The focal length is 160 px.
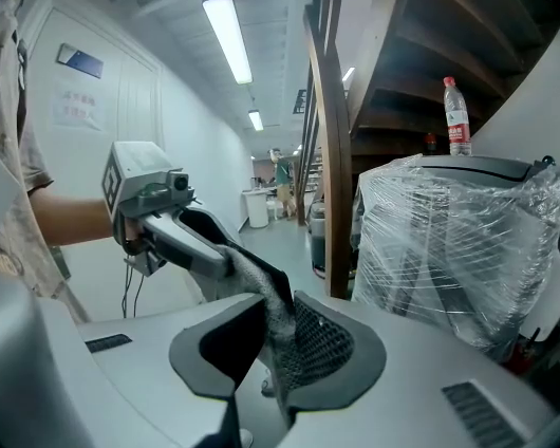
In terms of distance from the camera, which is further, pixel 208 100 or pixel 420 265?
pixel 208 100

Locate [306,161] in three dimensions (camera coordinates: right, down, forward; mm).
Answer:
(353, -818, 1965)

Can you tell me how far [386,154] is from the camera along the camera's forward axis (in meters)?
1.07

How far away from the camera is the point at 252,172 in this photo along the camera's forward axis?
4.57 m

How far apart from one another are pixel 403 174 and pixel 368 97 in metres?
0.56

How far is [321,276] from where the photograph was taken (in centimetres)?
157.9

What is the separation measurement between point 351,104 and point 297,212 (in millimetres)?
2529

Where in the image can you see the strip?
(258,283)

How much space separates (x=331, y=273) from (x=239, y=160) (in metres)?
3.41

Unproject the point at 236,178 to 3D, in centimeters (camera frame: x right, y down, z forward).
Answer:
(-95.8, -100.1, 331.5)

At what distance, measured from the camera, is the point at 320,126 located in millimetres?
951

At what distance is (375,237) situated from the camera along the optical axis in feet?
1.73

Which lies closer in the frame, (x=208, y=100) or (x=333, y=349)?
(x=333, y=349)

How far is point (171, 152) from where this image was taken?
3.838ft

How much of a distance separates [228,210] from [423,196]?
2.69m

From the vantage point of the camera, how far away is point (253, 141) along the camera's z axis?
14.209 ft

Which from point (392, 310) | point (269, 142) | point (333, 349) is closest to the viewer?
point (333, 349)

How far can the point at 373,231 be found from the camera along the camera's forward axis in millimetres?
537
